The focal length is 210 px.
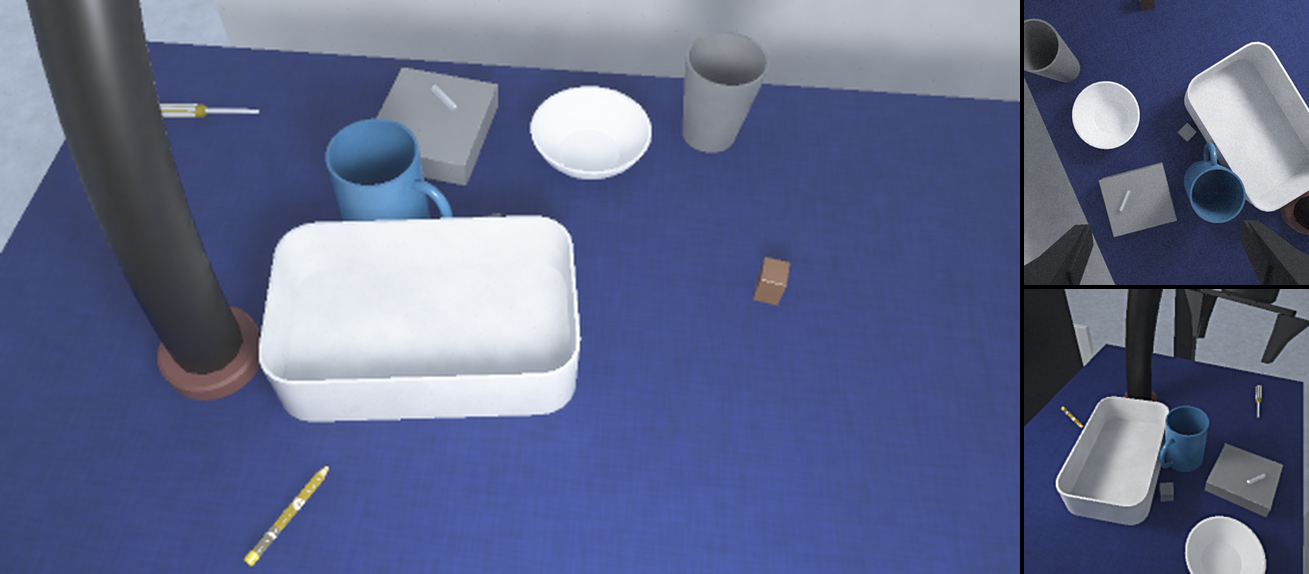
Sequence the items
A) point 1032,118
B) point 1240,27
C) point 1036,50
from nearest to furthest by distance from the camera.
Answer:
point 1036,50 < point 1240,27 < point 1032,118

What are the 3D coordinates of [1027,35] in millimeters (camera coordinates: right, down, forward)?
(-226, -174, 347)

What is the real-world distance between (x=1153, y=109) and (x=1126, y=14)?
0.197m

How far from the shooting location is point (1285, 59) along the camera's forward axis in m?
0.427

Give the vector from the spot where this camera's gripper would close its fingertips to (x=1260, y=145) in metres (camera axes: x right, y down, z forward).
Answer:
(0.187, -0.046, 0.300)

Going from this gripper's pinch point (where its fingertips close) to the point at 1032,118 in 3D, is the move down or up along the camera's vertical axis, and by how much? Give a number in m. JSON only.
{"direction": "up", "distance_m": 0.151}

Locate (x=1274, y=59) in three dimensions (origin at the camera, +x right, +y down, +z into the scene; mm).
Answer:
(183, -141, 361)

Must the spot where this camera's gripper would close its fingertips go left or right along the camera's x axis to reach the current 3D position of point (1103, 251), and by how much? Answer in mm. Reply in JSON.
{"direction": "left", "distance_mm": 128}

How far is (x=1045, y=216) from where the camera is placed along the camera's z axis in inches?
27.52

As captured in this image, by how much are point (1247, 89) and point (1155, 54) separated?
0.197 metres

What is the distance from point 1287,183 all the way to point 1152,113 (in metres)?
0.299

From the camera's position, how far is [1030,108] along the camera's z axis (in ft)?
2.890

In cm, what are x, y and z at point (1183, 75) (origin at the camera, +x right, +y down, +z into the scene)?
(3.5, -13.4, 42.8)

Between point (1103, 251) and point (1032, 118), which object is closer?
point (1103, 251)

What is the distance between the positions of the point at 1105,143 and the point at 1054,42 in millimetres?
201

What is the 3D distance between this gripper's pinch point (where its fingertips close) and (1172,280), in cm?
38.2

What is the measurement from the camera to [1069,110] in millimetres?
429

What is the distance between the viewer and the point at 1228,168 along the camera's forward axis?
0.377 metres

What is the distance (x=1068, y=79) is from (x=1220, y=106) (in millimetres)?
301

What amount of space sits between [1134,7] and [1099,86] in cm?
17.9

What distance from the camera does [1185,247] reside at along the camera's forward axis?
43.2 centimetres

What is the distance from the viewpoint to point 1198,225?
0.431m

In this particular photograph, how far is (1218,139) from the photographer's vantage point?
42.6 cm

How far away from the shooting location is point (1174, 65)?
1.403 ft

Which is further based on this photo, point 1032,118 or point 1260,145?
point 1032,118

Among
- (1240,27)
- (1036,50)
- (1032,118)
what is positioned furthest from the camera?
(1032,118)
